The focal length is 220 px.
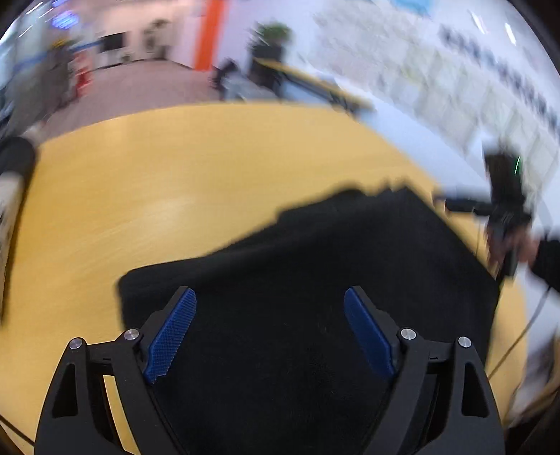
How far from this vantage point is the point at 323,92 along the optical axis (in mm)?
1752

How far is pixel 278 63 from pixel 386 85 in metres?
1.314

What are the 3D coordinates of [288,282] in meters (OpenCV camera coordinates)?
(0.009, 0.059, 0.233)

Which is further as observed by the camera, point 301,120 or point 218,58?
point 218,58

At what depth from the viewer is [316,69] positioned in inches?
77.58

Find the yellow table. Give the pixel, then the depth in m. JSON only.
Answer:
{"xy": [174, 180], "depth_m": 0.306}

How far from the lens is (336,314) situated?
0.220m

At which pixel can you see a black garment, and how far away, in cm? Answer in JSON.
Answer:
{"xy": [317, 266], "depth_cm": 25.7}

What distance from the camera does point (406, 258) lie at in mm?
302

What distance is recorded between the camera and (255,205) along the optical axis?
1.036ft

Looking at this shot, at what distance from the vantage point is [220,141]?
415mm

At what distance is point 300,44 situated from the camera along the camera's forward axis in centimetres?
195.7

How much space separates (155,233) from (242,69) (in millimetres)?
3390

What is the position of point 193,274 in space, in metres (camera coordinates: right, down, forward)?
(-0.084, 0.046, 0.203)

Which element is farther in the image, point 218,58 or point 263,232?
point 218,58

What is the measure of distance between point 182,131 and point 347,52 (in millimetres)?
2169

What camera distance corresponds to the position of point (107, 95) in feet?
7.279

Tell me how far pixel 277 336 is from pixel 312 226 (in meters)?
0.150

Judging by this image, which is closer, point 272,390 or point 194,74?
point 272,390
